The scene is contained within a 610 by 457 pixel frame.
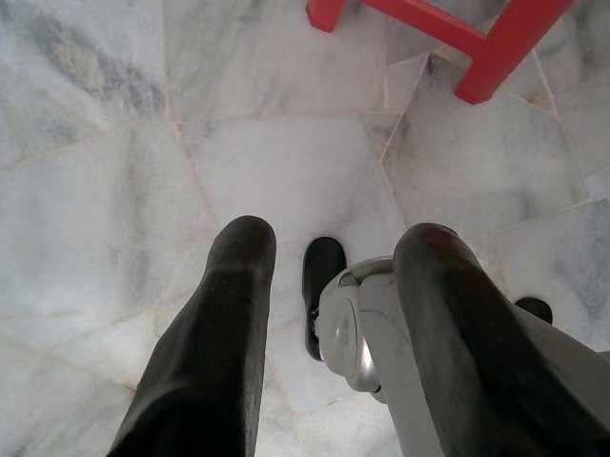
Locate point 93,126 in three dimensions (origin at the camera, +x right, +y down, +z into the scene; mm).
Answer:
(-352, -172, 646)

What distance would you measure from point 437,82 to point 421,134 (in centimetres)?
9.4

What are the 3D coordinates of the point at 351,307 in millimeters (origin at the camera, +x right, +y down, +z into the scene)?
(35, 60, 299)

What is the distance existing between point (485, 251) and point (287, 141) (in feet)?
1.243

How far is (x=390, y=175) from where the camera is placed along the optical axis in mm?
647

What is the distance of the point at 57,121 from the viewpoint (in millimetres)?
648

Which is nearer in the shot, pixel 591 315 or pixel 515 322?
pixel 515 322

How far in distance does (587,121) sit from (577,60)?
0.107m

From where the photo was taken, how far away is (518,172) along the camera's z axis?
652 millimetres

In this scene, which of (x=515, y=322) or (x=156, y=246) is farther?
(x=156, y=246)

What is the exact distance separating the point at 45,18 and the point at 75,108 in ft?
0.530

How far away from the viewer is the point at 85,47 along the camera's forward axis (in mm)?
651

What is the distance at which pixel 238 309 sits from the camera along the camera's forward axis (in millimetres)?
68

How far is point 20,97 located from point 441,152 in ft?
2.335

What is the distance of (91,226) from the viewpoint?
2.101 ft

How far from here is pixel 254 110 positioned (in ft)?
2.123

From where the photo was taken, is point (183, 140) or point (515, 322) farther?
point (183, 140)

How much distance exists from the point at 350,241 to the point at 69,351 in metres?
0.494

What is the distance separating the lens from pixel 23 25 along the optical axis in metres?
0.654

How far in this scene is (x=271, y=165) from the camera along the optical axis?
64.4cm

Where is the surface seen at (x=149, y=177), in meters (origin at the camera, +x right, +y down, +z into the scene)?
(-0.258, -0.085, 0.642)
